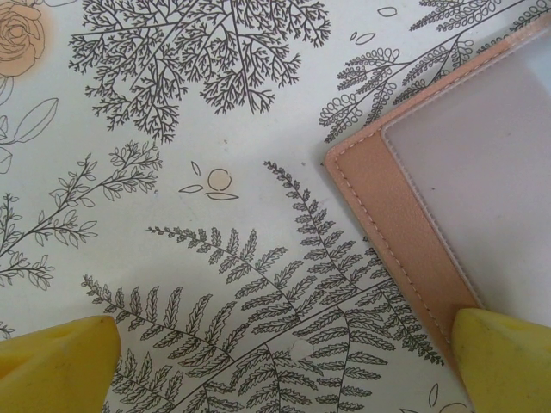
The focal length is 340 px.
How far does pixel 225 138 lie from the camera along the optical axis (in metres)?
0.106

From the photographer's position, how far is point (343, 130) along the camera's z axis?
101mm

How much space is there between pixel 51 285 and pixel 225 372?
0.216 feet

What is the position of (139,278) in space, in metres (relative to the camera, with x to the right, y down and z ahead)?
(-0.045, 0.023, 0.109)

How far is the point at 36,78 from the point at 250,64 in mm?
75

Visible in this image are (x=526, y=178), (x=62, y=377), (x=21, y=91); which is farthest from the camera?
(x=21, y=91)

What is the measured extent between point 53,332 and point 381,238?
0.293 ft

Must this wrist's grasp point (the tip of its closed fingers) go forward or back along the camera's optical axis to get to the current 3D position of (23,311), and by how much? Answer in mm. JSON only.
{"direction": "forward", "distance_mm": 20}

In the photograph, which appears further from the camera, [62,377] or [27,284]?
[27,284]

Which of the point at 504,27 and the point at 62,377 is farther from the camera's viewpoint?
the point at 504,27

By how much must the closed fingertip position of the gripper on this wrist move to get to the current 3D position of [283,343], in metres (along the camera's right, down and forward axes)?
(0.000, 0.008, 0.009)

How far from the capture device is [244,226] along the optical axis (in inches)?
4.12

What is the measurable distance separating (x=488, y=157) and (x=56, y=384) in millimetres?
123

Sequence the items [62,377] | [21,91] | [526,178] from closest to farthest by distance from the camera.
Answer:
[62,377] → [526,178] → [21,91]

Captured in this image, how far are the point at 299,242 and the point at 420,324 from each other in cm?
4.3

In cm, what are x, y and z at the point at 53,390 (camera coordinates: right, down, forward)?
(-4.7, 3.9, 7.0)

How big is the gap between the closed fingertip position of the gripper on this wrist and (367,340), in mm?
26

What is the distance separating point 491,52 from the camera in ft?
0.306

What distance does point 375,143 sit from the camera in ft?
0.323

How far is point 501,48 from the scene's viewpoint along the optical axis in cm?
9.4

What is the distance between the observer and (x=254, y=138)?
105 mm

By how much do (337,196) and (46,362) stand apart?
0.267 ft

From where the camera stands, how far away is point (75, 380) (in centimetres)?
7.7

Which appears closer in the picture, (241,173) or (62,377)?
(62,377)

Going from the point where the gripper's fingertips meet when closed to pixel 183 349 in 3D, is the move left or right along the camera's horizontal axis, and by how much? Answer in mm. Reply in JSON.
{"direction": "left", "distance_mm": 32}

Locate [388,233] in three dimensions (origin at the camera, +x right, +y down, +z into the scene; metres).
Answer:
(0.032, 0.008, 0.097)

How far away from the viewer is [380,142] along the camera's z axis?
9.9cm
